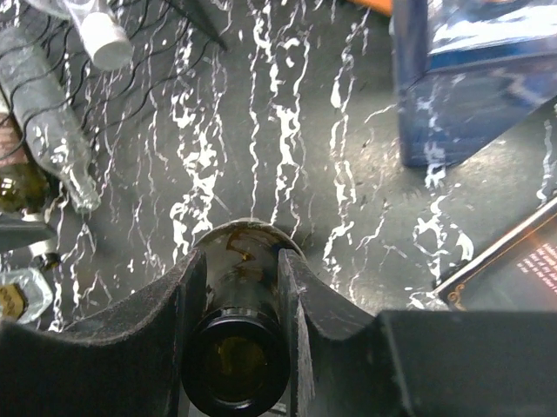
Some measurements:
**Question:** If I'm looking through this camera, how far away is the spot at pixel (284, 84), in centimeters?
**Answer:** Around 41.1 centimeters.

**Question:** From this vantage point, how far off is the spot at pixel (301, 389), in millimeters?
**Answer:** It's 89 millimeters away.

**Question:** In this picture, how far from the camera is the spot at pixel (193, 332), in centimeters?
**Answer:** Looks like 10.6 centimeters.

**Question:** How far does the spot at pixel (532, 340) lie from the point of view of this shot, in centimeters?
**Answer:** I'd estimate 3.4 centimeters.

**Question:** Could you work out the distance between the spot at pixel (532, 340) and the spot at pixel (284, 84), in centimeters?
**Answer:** Roughly 40.5 centimeters in a straight line.

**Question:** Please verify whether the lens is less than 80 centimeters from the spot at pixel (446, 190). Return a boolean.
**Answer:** True

